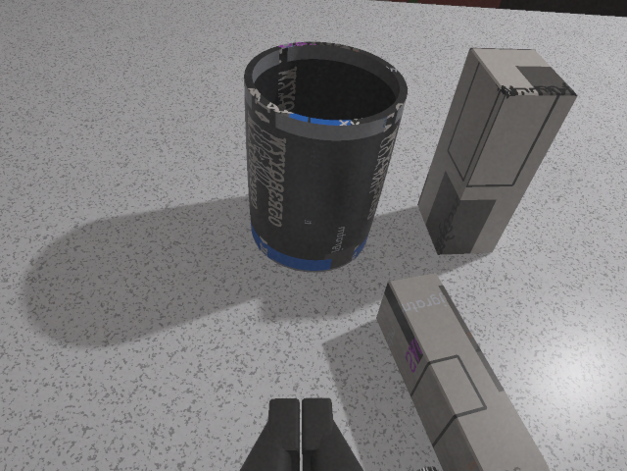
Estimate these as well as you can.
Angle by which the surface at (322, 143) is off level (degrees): 90
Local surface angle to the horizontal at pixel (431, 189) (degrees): 90
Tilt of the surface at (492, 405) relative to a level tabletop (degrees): 0
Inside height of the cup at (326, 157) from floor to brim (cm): 9.3
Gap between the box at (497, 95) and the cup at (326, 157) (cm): 3.6
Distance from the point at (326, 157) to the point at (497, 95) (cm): 8.1
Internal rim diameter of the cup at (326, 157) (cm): 6.8
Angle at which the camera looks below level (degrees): 46
